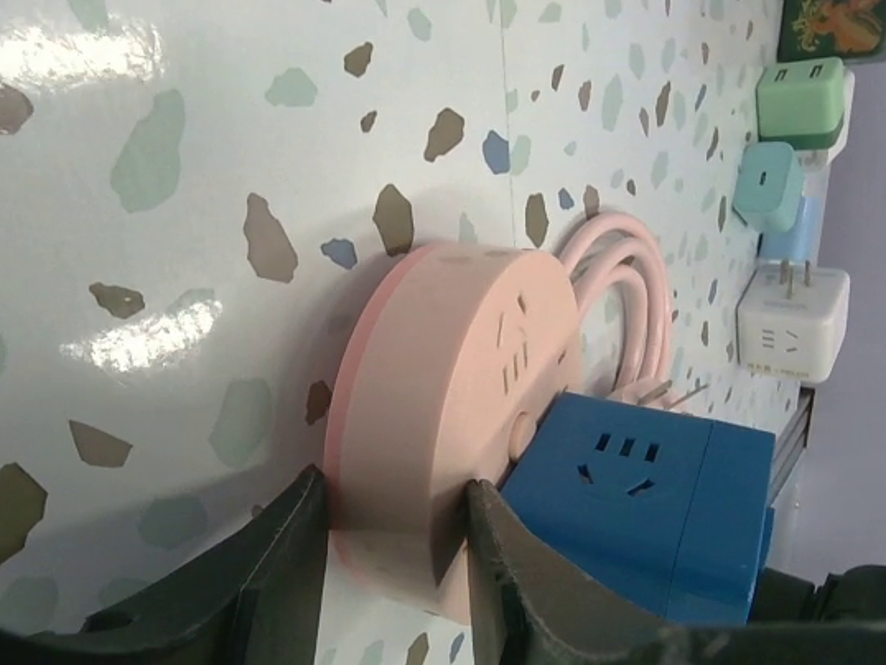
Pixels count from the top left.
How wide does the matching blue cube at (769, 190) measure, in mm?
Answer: Approximately 40 millimetres.
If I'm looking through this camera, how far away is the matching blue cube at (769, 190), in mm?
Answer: Approximately 370 millimetres.
